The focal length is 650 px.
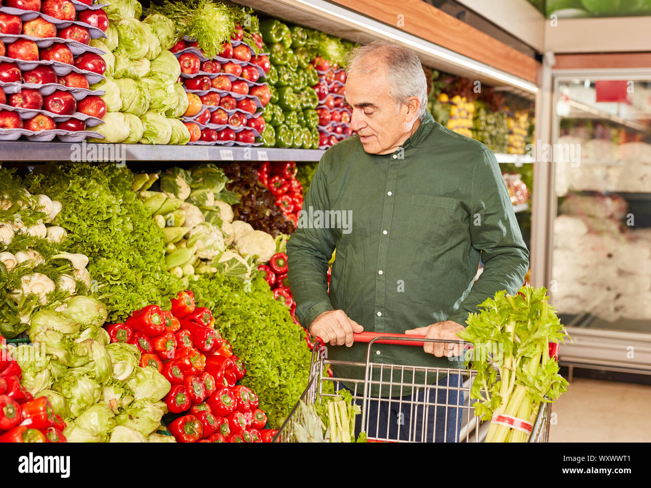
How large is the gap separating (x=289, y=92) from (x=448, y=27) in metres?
1.06

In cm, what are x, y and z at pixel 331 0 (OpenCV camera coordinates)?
(3, -103, 273)

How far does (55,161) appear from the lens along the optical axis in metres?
2.32

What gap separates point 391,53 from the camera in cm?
230

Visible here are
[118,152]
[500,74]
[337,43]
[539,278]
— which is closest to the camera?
[118,152]

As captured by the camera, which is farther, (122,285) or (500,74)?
(500,74)

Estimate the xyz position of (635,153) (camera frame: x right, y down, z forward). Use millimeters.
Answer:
(2909, -846, 6070)

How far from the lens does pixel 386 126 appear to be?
2.36 metres

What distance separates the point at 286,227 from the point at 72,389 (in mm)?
2124

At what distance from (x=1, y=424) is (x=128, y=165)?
6.40 ft

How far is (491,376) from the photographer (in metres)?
1.80

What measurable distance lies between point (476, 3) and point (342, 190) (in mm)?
2505

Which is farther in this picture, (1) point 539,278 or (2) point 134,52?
(1) point 539,278

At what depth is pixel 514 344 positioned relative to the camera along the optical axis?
1753mm

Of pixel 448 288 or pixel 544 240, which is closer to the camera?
pixel 448 288

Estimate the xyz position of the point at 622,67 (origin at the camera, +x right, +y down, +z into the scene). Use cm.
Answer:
(261, -155, 568)

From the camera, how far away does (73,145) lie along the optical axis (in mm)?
2060

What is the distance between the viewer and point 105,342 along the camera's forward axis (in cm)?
233

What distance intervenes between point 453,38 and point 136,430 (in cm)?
295

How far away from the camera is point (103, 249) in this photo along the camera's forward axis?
244 cm

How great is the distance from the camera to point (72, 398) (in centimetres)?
193

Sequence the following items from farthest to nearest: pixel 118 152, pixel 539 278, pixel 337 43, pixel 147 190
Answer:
pixel 539 278
pixel 337 43
pixel 147 190
pixel 118 152

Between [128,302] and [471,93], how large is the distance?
13.8ft
